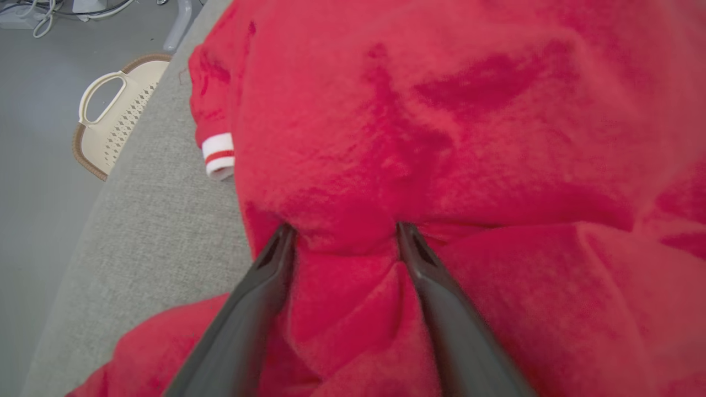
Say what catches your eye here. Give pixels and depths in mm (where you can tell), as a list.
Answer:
- red shirt (441, 138)
- cream basket (110, 121): 500 mm
- grey floor (38, 165)

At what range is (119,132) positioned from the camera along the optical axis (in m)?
0.512

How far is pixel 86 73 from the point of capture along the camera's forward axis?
30.53 inches

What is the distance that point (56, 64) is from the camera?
801 millimetres

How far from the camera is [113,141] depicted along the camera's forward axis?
50.6 centimetres

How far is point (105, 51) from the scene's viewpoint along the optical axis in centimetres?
79.7

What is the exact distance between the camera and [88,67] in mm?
783
